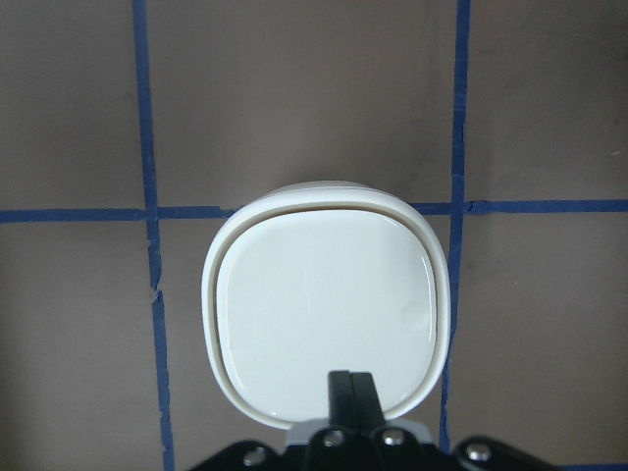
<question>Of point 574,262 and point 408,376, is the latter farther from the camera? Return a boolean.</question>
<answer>false</answer>
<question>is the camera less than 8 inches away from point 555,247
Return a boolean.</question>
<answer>false</answer>
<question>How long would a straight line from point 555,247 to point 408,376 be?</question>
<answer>about 7.9 inches</answer>
